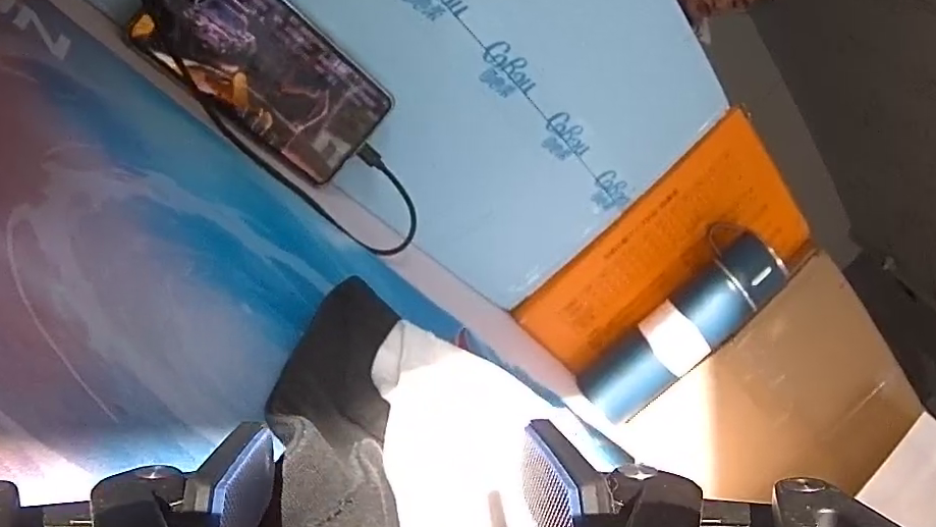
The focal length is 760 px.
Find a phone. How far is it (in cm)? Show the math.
Pixel: (253, 54)
Endpoints: (226, 109), (301, 15)
Span in the image = sqrt((301 - 226)**2 + (109 - 15)**2) = 120 px
Physical span ~ 6.8 cm
Distance from the camera = focal length * physical span / span in the image = 760 * 6.8 / 120 = 43.1 cm
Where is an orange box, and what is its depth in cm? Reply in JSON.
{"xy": [728, 178], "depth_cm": 66.6}
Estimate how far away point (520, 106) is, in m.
0.533
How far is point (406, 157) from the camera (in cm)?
52.1
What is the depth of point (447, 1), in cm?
45.8
